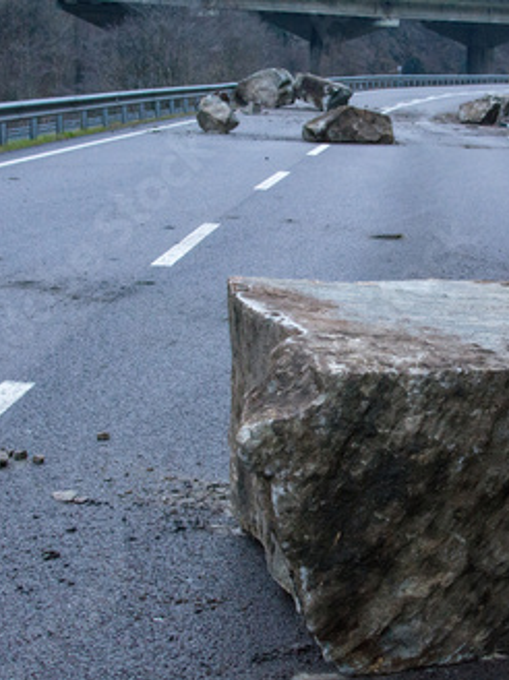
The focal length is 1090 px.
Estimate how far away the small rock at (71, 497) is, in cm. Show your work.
Opposite edges: (51, 496), (90, 498)
Actual span ≈ 14.5 cm
Span in the image = √((90 - 51)² + (498 - 496)²) = 39 px
Depth = focal length × actual span / span in the image = 1090 × 14.5 / 39 = 405.3 cm
